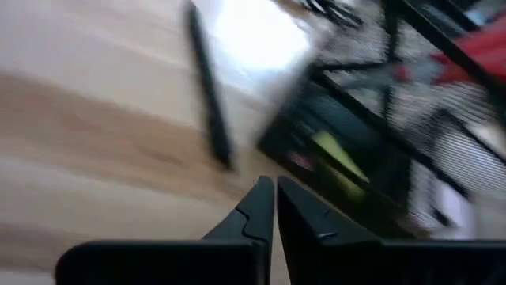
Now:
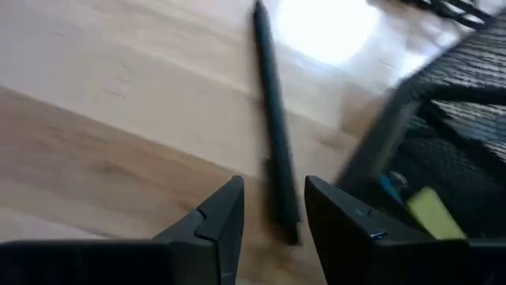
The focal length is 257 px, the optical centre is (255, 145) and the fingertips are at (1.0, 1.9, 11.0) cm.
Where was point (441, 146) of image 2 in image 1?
[332, 104]
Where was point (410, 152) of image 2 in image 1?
[312, 109]
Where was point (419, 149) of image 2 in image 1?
[317, 107]
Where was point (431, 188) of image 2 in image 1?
[327, 131]
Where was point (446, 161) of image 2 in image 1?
[335, 113]
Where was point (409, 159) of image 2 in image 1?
[311, 114]
